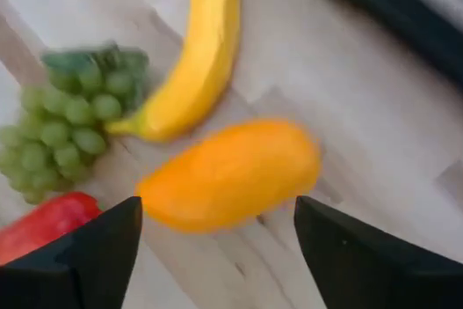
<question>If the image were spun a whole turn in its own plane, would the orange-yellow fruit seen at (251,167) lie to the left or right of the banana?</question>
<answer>Right</answer>
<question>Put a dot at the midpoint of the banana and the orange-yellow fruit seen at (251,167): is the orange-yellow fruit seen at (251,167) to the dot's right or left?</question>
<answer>Right</answer>
